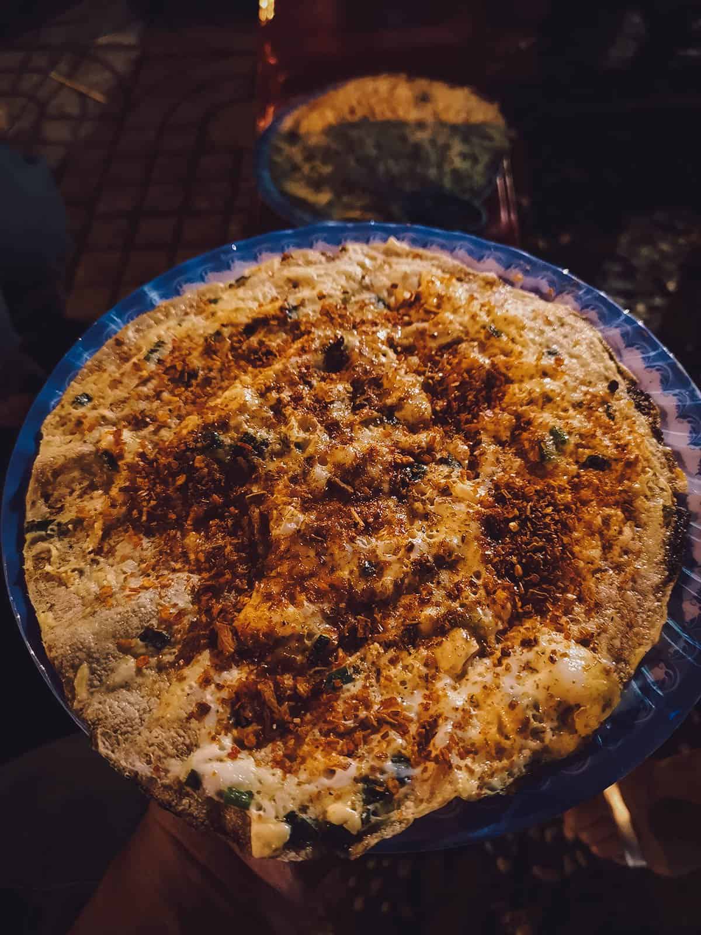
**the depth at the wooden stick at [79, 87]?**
97.1 cm

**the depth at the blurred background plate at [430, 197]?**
76.0 cm

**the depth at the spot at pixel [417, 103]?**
84.2 cm

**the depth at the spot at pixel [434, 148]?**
80.2 cm

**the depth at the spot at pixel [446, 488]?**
50.4 cm

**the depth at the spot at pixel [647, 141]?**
90.2 cm

